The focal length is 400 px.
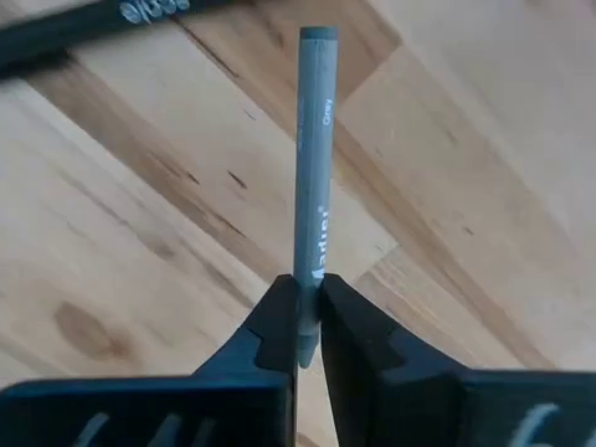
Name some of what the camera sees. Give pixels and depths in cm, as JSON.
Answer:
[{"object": "black pen", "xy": [81, 29], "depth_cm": 11.0}, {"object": "grey crayon", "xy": [312, 162], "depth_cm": 9.0}]

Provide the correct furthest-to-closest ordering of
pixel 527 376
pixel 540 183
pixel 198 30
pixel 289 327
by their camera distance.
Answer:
pixel 540 183 > pixel 198 30 > pixel 289 327 > pixel 527 376

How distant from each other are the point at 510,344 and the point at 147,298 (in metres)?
0.143

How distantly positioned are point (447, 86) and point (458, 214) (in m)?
0.043

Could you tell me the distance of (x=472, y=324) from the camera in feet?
0.524

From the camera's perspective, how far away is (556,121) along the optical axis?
5.27 inches

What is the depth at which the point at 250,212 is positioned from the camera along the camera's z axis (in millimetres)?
138

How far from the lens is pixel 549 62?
0.127m

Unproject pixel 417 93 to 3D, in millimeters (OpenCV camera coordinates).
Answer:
(37, -41, 128)

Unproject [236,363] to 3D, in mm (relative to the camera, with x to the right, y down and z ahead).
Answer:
(-10, 22, 62)

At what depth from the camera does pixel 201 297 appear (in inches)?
5.86

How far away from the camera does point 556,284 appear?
0.509ft

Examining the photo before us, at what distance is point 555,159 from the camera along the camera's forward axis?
13.8 centimetres

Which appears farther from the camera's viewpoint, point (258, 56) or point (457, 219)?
point (457, 219)

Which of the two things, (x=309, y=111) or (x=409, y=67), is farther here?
(x=409, y=67)

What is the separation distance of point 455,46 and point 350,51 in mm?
31

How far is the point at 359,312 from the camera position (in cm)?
8.3

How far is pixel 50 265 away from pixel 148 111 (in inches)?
2.70
